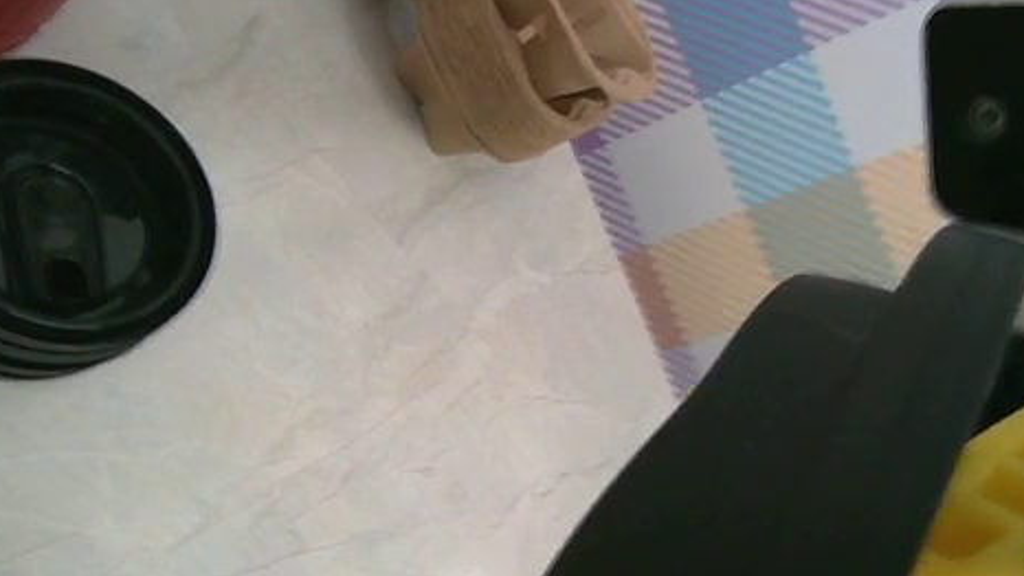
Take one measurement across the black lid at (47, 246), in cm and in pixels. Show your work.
Actual size ≈ 9.5 cm
Edges: (47, 62), (47, 374)
Size in pixels = 374 - 62 = 312 px
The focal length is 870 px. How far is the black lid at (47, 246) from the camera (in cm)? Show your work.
Distance from the camera = focal length · actual size / size in pixels = 870 · 9.5 / 312 = 26.5 cm
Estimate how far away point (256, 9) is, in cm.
41.5
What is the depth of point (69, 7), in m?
0.336
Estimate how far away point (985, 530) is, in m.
0.109
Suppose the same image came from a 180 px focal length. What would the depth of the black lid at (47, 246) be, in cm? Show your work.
Distance from the camera = focal length · actual size / size in pixels = 180 · 9.5 / 312 = 5.5 cm
